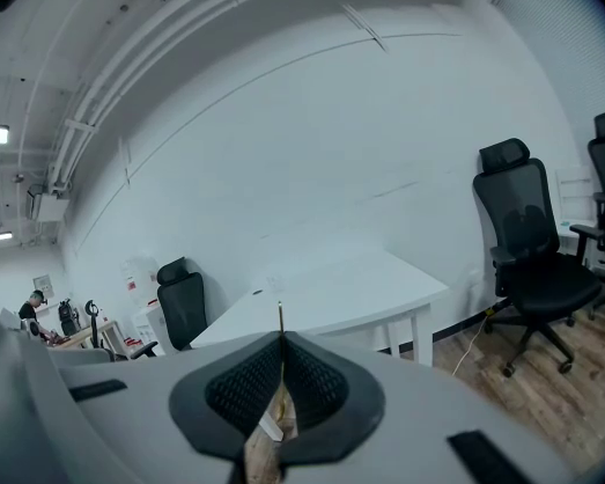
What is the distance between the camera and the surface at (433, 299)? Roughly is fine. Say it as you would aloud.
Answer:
forty-two centimetres
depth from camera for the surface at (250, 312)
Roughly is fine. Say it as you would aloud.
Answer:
seventy-six centimetres
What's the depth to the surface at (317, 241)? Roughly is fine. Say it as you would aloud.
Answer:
one hundred six centimetres
